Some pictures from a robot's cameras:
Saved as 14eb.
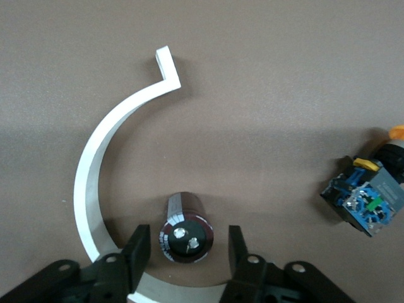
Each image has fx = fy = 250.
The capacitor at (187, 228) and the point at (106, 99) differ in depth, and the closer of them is the capacitor at (187, 228).
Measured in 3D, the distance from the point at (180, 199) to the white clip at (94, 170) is 5.6 cm.
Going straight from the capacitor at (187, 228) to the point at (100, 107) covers 10.0 cm.
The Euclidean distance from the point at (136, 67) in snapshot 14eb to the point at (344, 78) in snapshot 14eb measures 15.4 cm.
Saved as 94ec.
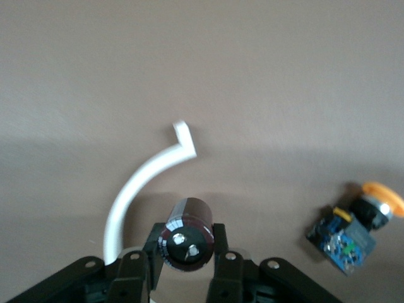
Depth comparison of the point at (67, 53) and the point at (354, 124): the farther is the point at (354, 124).
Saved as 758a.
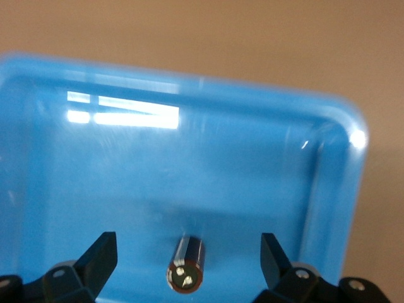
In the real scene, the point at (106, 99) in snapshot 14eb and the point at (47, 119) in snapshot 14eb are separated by 4.1 cm, point to point.
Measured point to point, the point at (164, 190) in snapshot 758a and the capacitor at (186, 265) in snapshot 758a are 7.5 cm apart.
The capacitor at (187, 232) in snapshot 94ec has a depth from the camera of 13.0 cm.
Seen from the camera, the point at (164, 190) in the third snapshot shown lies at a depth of 24.1 cm.
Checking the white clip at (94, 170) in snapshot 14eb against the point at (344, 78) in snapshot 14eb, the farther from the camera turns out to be the point at (344, 78) in snapshot 14eb.
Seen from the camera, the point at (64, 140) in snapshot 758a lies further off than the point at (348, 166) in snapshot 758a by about 3.8 cm.
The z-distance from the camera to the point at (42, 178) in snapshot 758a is 24.6 cm.
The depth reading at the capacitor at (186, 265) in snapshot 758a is 19.5 cm.
